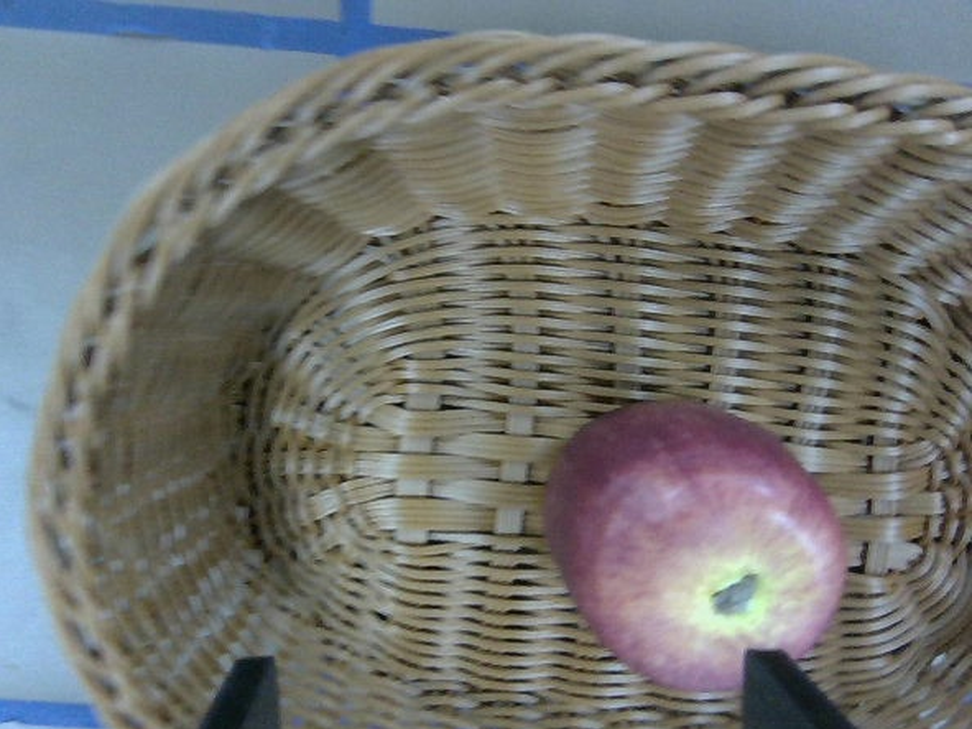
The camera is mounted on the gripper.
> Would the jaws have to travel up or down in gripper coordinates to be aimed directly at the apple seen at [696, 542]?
up
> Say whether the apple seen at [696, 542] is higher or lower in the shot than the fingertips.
higher
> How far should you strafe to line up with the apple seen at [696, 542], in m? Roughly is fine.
0.05 meters right
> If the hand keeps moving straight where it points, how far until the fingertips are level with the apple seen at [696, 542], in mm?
25 millimeters
